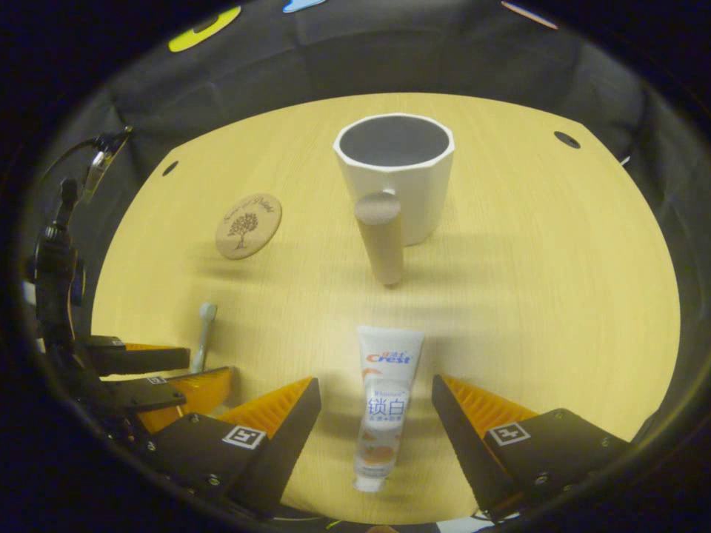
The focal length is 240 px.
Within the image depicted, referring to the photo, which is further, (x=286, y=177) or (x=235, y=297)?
(x=286, y=177)

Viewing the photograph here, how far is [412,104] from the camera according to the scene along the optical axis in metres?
0.321

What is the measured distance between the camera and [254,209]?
262 millimetres

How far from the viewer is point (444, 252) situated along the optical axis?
196mm

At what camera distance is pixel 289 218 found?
24.8 centimetres

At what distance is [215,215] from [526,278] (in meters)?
0.369

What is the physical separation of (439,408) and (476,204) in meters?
0.205

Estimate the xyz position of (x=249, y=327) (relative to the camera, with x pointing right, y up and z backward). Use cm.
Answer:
(-10.2, -6.4, -20.6)

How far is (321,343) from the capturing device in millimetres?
187

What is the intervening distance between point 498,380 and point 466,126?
366 mm

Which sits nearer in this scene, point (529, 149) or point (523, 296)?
point (523, 296)

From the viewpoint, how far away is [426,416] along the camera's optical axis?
0.143 metres

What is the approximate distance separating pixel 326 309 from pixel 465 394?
13.1 cm

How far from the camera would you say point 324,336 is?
0.618 feet

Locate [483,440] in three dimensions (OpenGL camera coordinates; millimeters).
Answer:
(49, -79, -60)

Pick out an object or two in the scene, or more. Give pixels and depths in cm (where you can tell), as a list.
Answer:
- white faceted cup (395, 178): 12.0 cm
- toothpaste tube (382, 403)

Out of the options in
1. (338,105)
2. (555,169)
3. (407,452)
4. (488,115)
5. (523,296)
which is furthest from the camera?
(338,105)

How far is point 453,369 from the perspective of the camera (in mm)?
154
